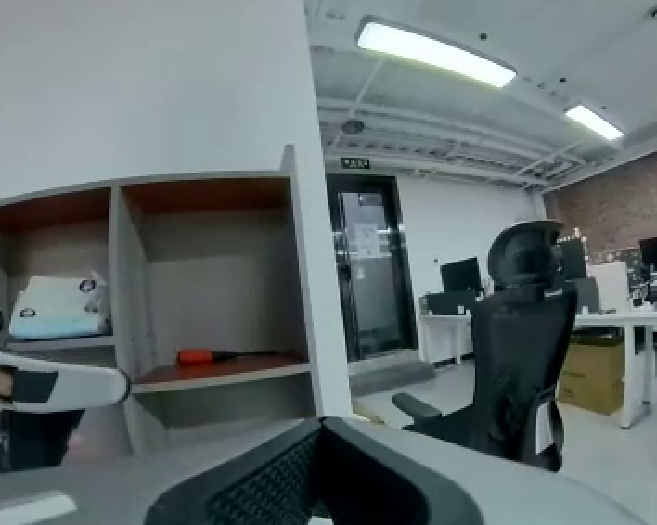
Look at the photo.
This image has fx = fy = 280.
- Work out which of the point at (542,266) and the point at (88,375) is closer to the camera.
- The point at (88,375) is the nearer one.
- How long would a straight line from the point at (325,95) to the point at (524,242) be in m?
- About 2.170 meters.
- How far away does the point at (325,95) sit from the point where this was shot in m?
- Approximately 2.260 meters.
